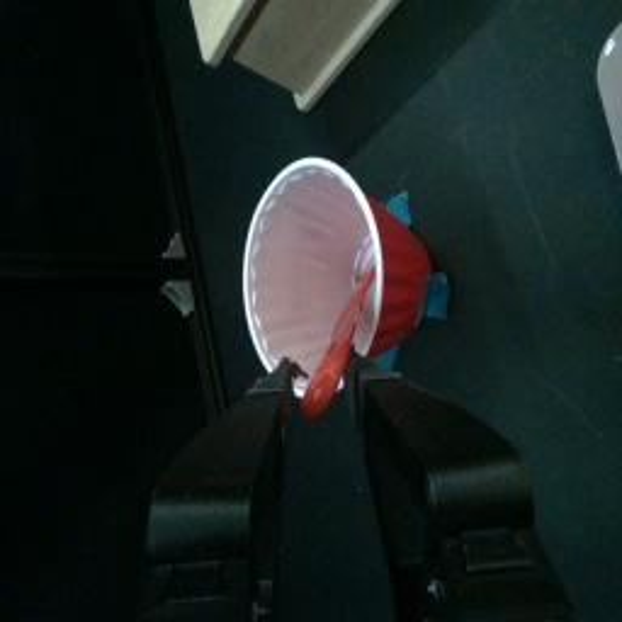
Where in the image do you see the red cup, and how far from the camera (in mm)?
x=331, y=256, 279mm
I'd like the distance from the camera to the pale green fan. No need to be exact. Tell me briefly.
There isn't a pale green fan in this view.
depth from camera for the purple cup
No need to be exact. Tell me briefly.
I can't tell, because I don't see any purple cup.
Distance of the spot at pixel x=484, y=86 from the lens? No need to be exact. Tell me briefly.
Roughly 241mm.
